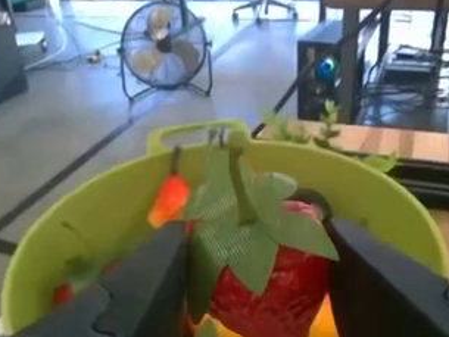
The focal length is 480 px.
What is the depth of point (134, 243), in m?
0.22
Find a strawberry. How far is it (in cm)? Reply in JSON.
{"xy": [270, 317], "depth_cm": 9.6}
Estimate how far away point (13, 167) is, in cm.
247.9
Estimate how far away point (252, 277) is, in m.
0.09
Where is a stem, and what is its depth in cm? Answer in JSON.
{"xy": [248, 211], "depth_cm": 10.0}
